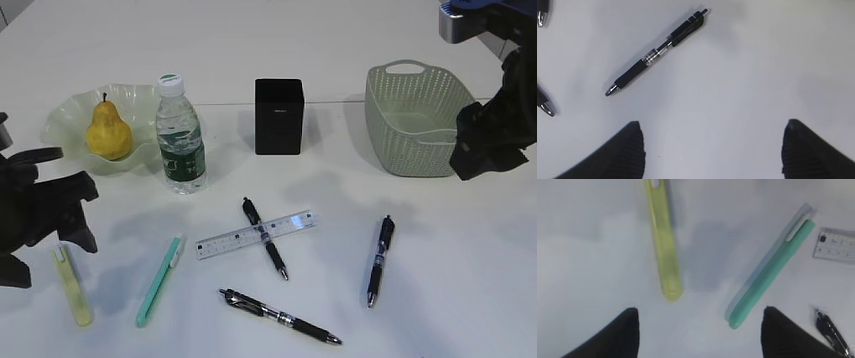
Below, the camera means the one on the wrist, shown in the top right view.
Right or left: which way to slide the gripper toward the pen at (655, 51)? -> left
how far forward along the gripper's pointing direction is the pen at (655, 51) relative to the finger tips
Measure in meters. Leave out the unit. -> 0.187
